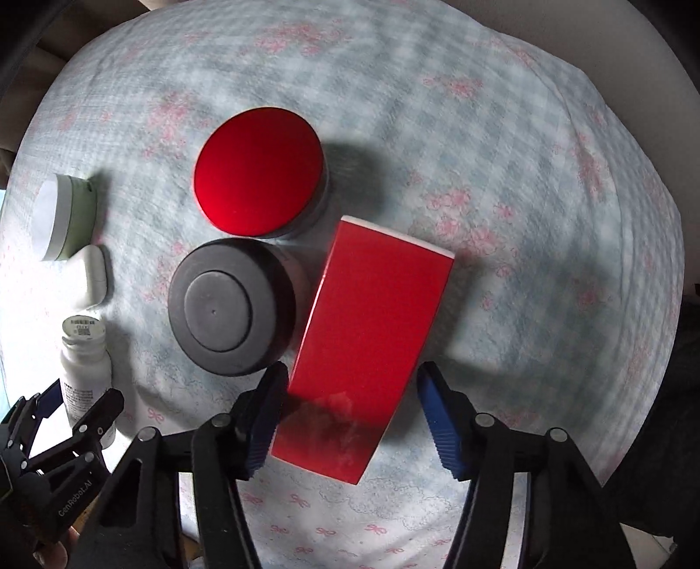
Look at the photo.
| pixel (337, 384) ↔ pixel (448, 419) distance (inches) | 1.7 |
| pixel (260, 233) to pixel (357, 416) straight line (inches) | 3.2 |
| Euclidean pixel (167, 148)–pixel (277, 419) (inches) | 6.5 |
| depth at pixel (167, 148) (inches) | 4.6 |
